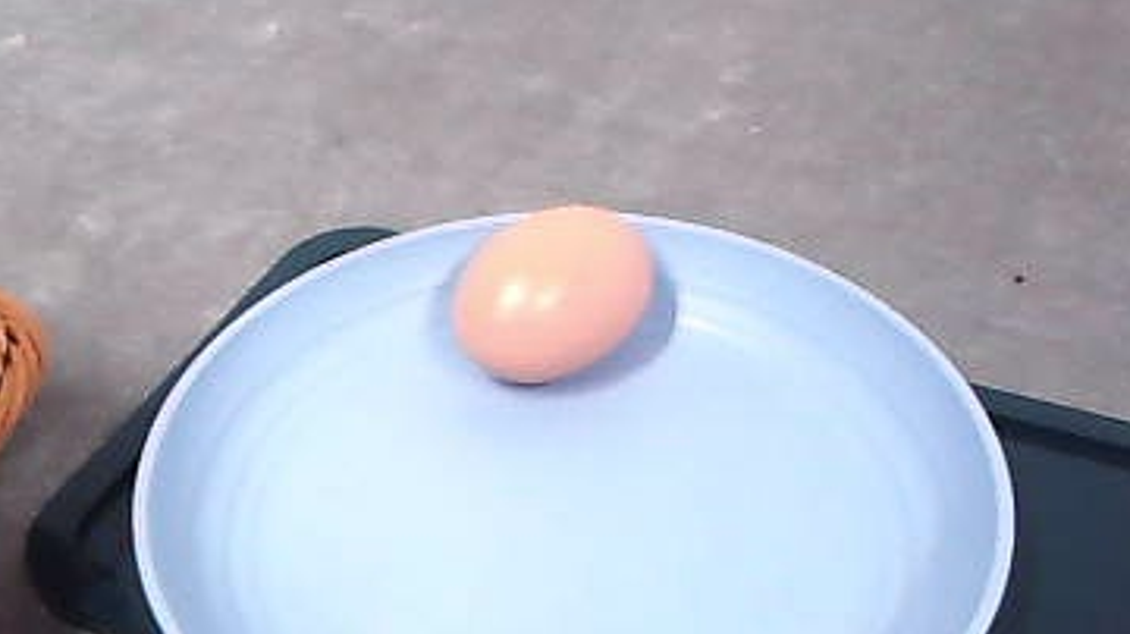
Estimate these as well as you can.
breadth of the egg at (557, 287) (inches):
2.1
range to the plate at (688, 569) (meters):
0.332
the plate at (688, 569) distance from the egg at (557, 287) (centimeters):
8.0
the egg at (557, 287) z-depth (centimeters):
36.0
